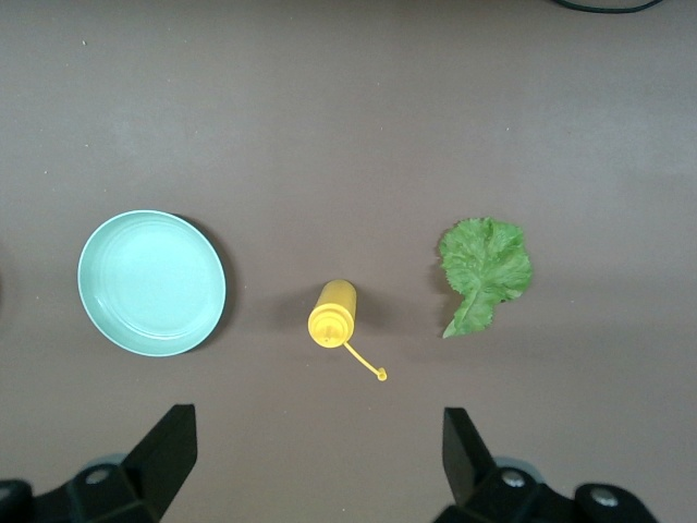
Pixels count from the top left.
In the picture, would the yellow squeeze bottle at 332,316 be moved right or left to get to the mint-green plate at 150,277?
Left
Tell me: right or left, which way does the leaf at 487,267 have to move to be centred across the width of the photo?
Left
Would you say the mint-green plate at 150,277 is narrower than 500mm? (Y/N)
Y
